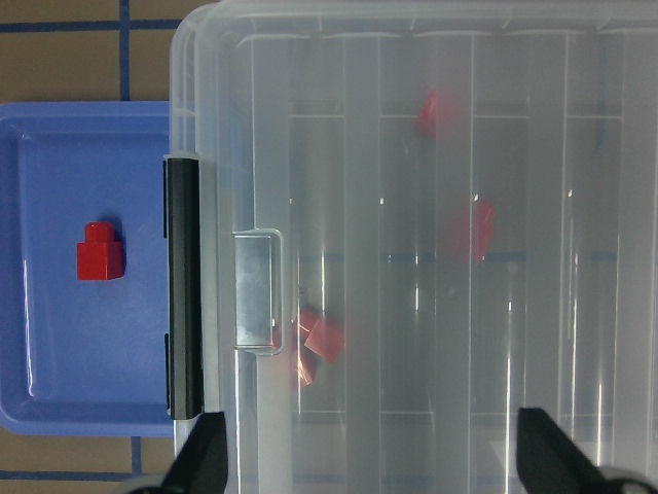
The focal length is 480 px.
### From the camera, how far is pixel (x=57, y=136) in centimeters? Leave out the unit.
49.1

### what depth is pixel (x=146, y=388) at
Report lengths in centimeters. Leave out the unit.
50.5

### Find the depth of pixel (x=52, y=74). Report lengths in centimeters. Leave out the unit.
48.8

